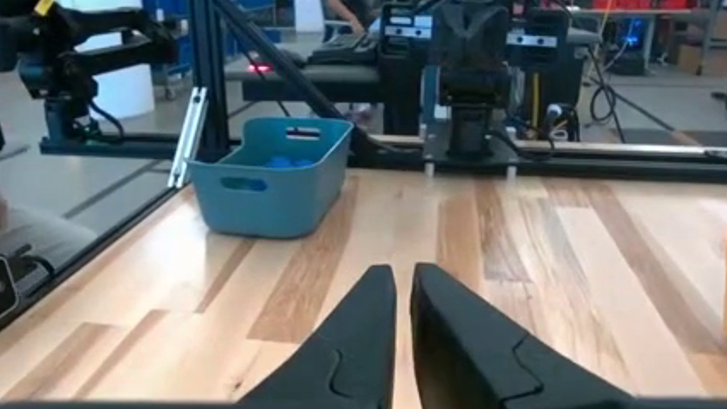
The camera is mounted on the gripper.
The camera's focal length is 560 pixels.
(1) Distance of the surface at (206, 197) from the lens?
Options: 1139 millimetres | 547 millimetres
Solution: 547 millimetres
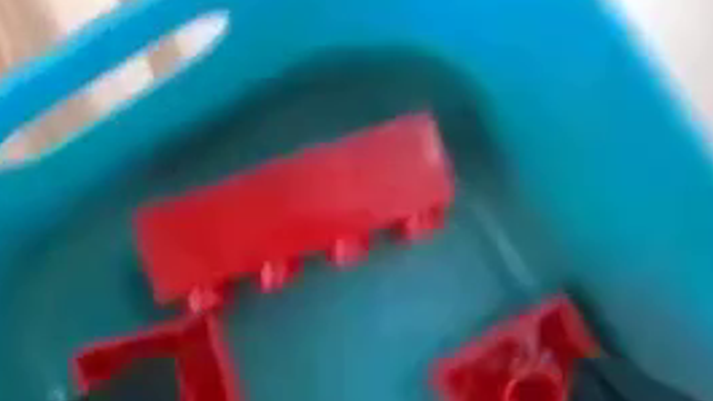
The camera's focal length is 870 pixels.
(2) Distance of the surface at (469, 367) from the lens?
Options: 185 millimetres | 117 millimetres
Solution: 185 millimetres
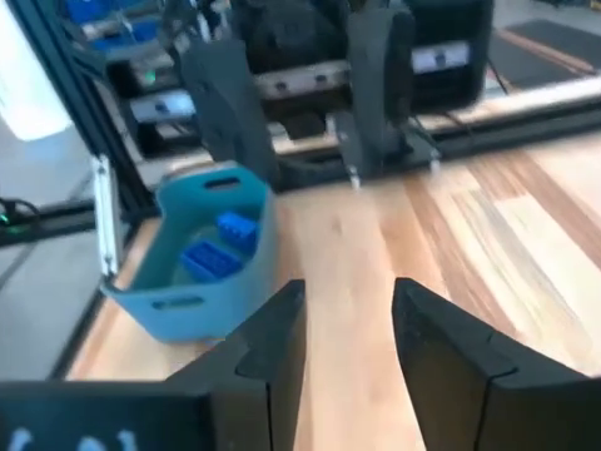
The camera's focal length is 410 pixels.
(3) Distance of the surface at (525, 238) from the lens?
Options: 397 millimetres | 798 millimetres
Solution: 397 millimetres
